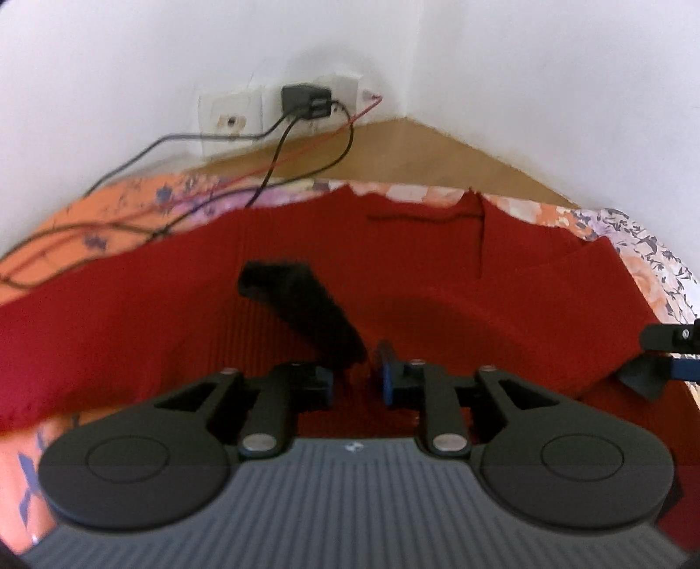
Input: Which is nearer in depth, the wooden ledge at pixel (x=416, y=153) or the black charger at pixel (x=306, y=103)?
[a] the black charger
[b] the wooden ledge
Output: a
